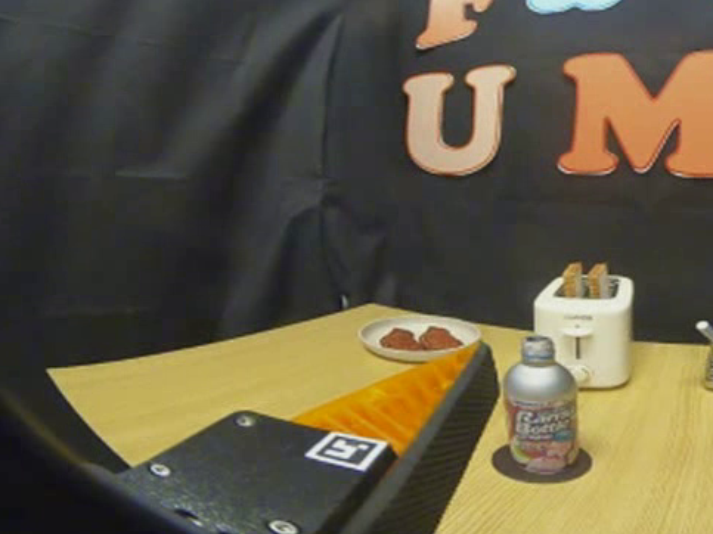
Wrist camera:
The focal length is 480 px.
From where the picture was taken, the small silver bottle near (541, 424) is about 387 mm away.
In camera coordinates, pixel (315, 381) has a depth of 700 mm.
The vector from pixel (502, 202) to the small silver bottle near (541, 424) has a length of 621 mm.
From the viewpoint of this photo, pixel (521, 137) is 844 mm away.
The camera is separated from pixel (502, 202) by 908 mm.
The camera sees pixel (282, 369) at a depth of 741 mm.
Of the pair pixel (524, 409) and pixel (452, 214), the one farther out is pixel (452, 214).
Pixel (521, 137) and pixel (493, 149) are 67 mm apart.
